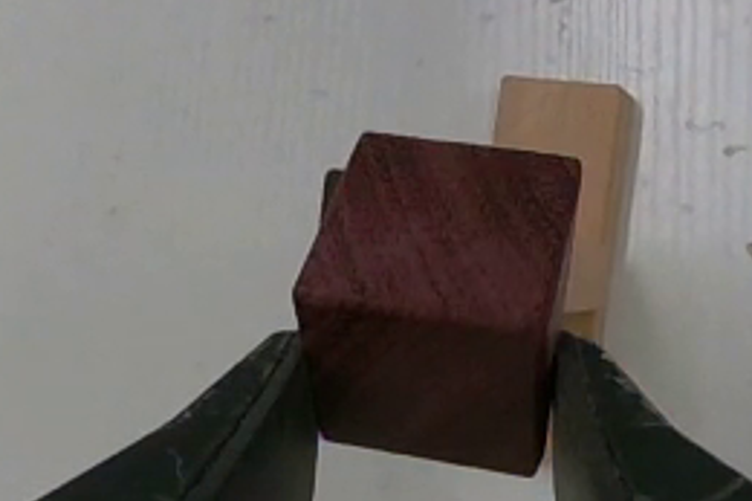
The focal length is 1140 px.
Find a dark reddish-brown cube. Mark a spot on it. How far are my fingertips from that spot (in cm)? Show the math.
Where the fingertips would meet: at (429, 362), depth ≈ 14.9 cm
Dark reddish-brown cube: at (429, 282), depth ≈ 12.8 cm
Forward = object depth − fingertip depth = 12.8 − 14.9 = -2.1 cm
Right of the fingertips ≈ 0.1 cm
Down from the fingertips ≈ -1.1 cm
Total distance = √(forward² + right² + down²) = √((-2.1)² + 0.1² + (-1.1)²) = 2.4 cm
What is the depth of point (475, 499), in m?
0.282
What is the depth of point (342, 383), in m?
0.136
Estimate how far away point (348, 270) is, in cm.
13.0
